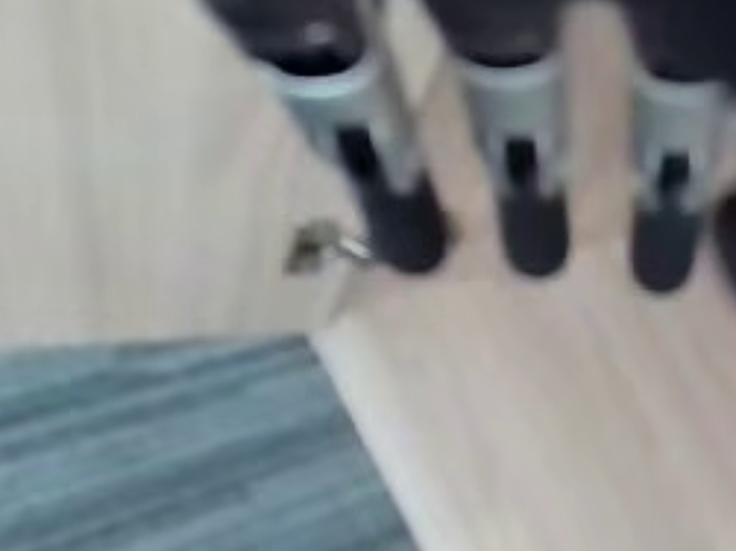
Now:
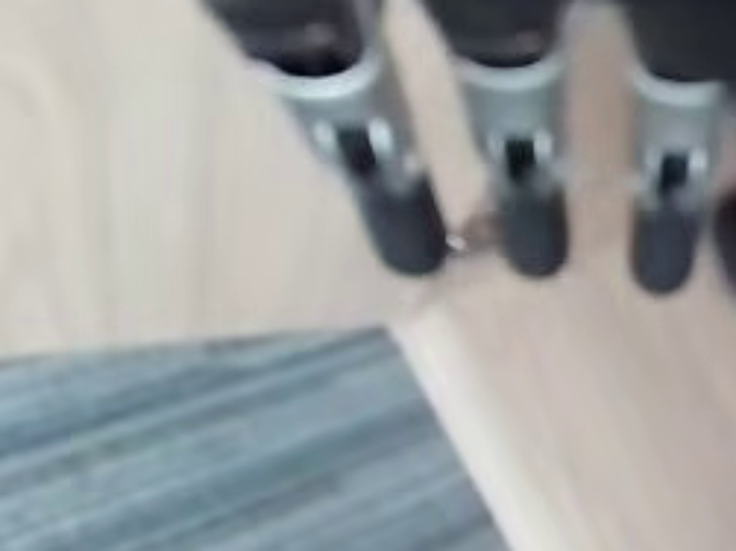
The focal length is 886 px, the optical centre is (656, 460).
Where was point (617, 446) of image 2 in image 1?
[534, 460]
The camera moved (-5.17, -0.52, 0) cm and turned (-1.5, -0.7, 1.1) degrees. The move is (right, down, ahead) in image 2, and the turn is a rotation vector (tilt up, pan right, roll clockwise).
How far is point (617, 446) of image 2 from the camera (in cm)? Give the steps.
In image 1: (534, 460)
Lens distortion: small
Without the rotation = (534, 460) rotated by (1.5, 0.7, -1.1) degrees = (545, 439)
Parallax in x = 545 - 617 = -72 px
Pixels from centre = 545 - 656 = -111 px
Depth = (focal length × move right - pixels from centre × move ahead) / parallax = (886 × (-5.17) - (-111) × 0) / (-72) = (-4580.62 - 0) / (-72) = -4580.62 / (-72) = 63.6 cm
